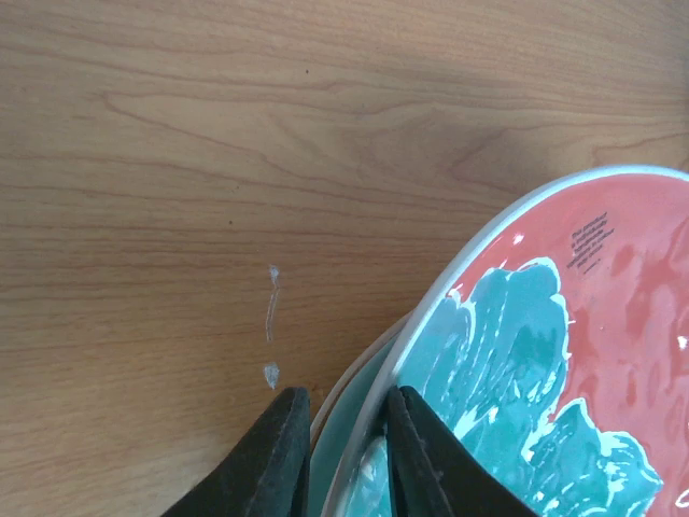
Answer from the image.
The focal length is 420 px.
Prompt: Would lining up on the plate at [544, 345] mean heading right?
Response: yes

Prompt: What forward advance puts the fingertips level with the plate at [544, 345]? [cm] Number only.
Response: 4.2

